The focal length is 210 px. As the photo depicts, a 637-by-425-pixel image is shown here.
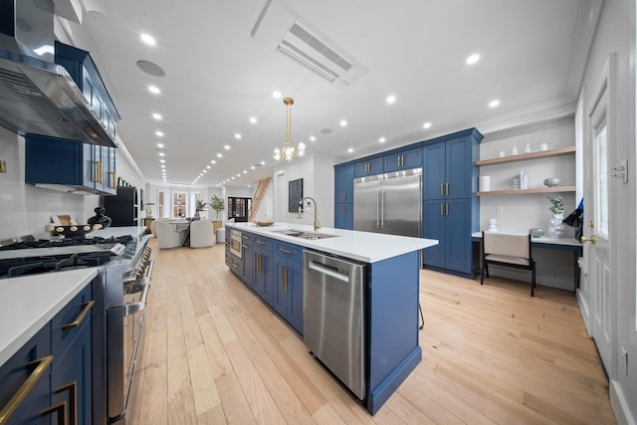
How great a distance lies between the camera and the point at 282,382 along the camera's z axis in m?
1.42

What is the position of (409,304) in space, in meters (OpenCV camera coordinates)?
(0.67, 0.67, 1.54)

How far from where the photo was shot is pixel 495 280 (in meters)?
3.46

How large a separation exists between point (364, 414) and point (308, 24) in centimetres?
278

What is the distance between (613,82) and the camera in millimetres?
1292

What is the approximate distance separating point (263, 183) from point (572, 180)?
988cm

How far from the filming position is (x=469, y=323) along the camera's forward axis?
7.03ft

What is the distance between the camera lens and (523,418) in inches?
46.8

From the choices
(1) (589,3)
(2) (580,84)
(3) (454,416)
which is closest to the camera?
(3) (454,416)

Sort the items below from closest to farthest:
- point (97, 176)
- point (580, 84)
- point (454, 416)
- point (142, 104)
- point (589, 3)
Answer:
point (454, 416) < point (589, 3) < point (97, 176) < point (580, 84) < point (142, 104)

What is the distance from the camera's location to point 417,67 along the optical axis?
228 centimetres

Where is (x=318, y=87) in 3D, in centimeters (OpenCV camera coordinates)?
(1, -160, 268)

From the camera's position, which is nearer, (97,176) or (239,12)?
(239,12)

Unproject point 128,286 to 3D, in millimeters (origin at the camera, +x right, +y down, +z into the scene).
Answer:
(-1066, 414, 1183)

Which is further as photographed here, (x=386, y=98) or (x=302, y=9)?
(x=386, y=98)

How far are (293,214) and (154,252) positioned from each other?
12.8 feet

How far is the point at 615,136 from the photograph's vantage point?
48.7 inches

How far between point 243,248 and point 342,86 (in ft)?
8.33

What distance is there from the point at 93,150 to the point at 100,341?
6.55 ft

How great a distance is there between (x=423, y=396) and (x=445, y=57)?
2.91m

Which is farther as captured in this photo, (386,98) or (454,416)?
(386,98)

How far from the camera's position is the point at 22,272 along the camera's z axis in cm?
87

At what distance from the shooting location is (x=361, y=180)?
5.21 meters
